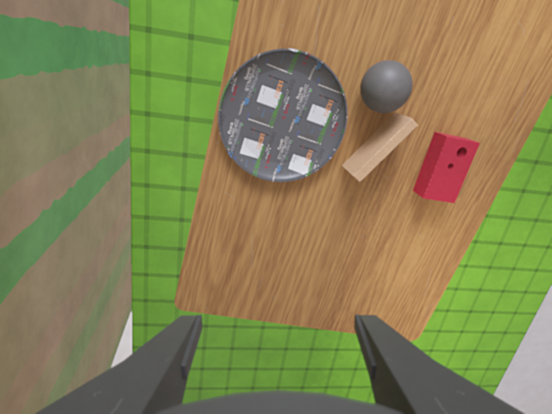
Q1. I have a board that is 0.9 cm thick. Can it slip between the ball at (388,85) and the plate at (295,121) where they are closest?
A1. yes

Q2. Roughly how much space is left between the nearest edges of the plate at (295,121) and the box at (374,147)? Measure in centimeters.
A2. approx. 2.3 cm

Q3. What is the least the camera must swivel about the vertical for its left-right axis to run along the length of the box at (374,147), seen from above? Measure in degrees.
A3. approx. 46 deg

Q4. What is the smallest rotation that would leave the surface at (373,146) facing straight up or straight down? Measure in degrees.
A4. approx. 90 deg

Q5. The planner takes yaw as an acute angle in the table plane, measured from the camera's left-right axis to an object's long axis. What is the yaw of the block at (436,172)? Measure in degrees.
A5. approx. 78 deg

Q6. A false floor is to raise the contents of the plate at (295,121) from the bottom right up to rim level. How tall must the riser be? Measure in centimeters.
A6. approx. 1.1 cm

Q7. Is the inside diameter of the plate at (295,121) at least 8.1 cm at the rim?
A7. yes

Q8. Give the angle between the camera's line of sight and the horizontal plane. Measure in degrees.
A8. approx. 65 deg

